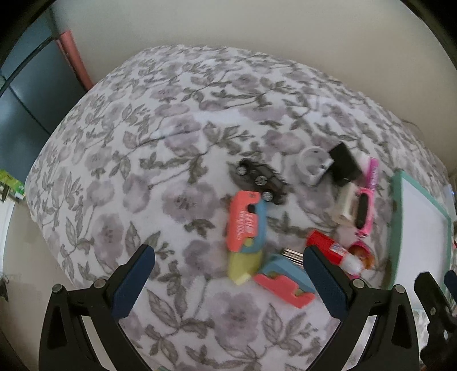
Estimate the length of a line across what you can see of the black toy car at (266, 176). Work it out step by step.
Physical size ≈ 3.0 cm
Edges: (255, 188), (273, 170)
Size in the image = √((273 - 255)² + (188 - 170)²) = 25 px
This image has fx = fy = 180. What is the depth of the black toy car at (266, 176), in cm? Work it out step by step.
Distance from the camera = focal length × physical size / size in the image = 180 × 3.0 / 25 = 21.6 cm
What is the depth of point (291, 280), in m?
0.158
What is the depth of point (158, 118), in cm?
28.4
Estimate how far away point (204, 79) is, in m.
0.330
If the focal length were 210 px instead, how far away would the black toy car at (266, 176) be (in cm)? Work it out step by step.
Distance from the camera = focal length × physical size / size in the image = 210 × 3.0 / 25 = 25.2 cm
